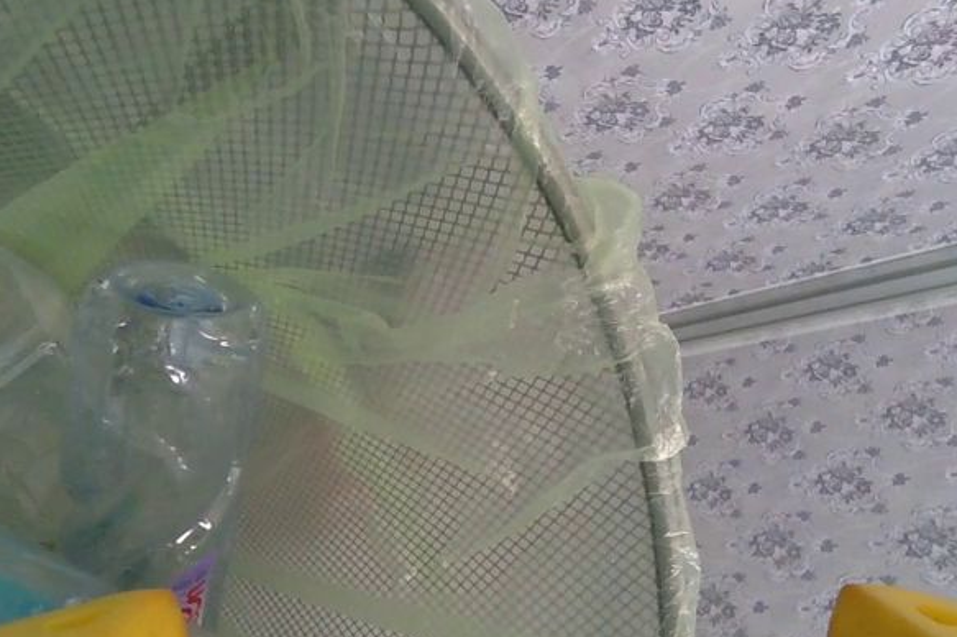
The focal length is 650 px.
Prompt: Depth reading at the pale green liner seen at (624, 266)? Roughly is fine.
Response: Approx. 153 millimeters.

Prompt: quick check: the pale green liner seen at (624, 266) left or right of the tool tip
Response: Right.

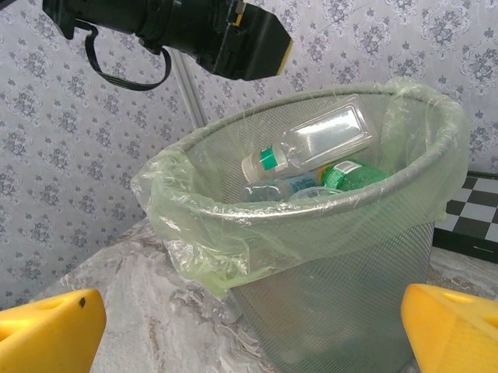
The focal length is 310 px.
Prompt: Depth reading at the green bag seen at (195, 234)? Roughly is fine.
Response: Approx. 231 millimeters.

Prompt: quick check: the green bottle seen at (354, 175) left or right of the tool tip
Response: Right.

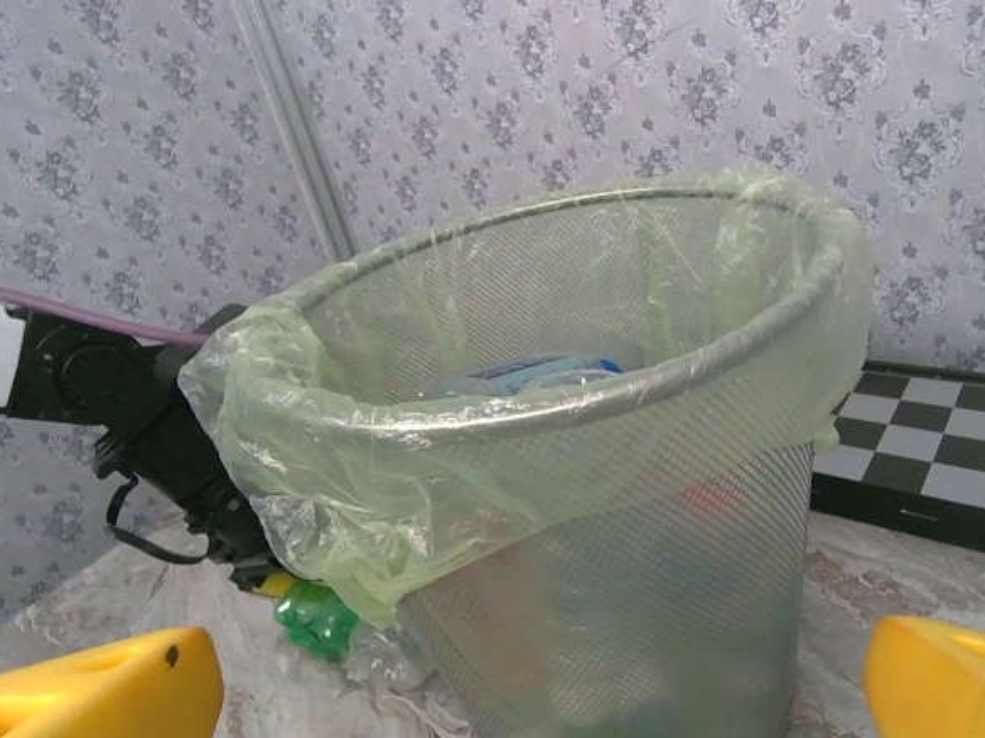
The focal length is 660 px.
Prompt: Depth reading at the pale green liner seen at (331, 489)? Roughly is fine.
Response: Approx. 235 millimeters.

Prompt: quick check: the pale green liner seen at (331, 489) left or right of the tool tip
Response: Left.

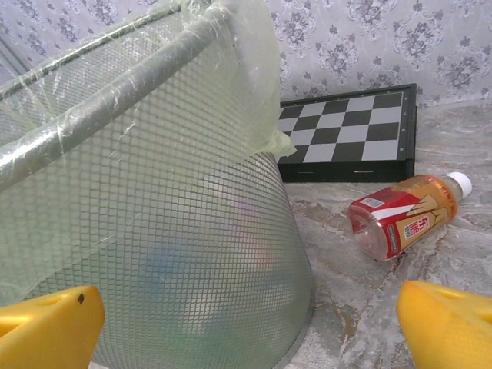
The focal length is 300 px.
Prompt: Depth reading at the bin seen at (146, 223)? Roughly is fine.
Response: Approx. 130 millimeters.

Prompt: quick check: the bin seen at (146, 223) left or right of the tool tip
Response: Left.

